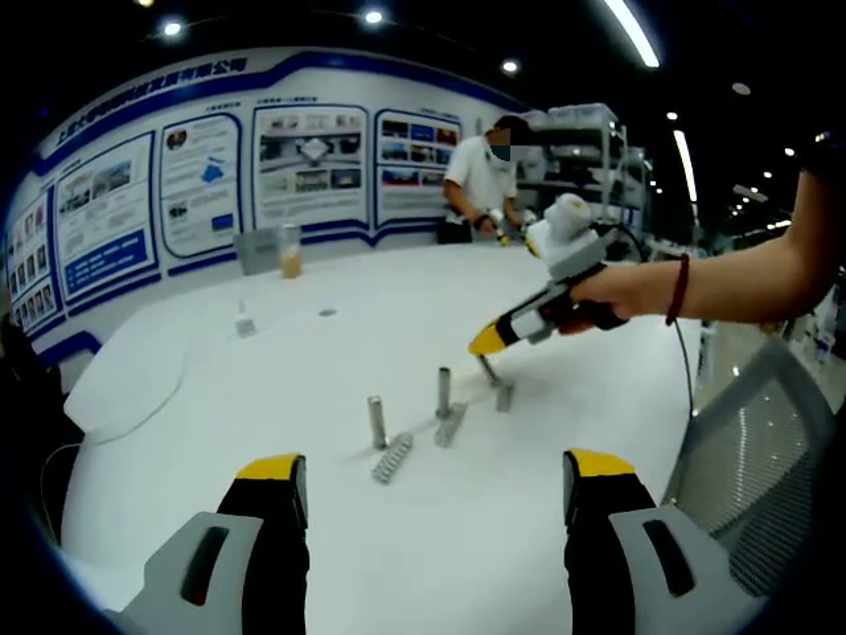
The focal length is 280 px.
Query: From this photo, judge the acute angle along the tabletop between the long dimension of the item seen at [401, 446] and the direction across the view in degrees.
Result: 72
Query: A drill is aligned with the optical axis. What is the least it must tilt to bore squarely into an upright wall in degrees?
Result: 23
